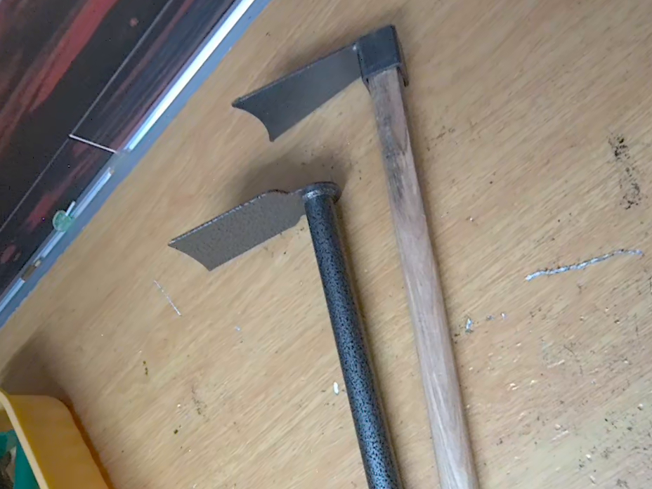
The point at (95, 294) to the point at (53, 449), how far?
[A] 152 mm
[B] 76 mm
A
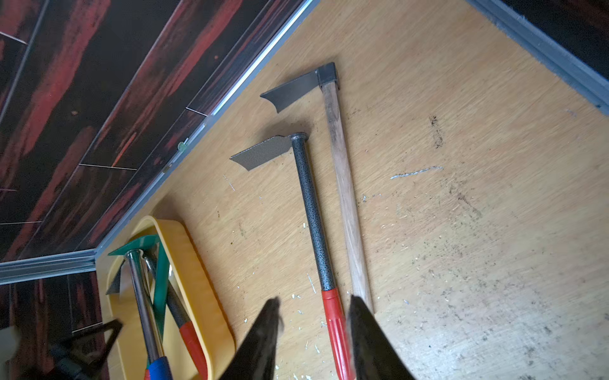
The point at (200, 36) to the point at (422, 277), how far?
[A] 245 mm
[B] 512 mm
B
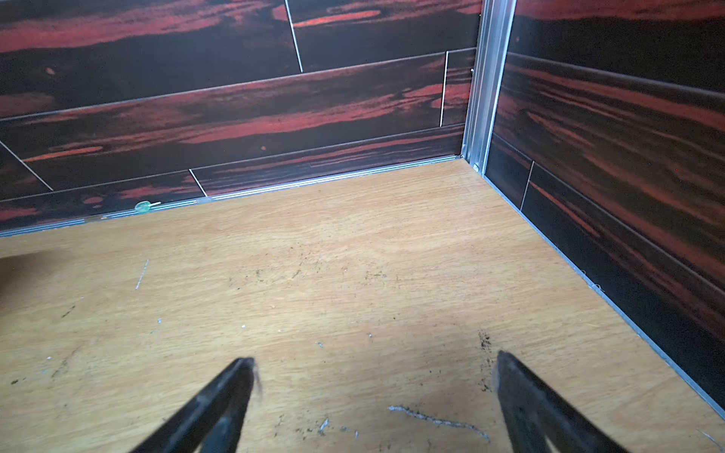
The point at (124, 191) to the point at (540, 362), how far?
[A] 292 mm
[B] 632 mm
B
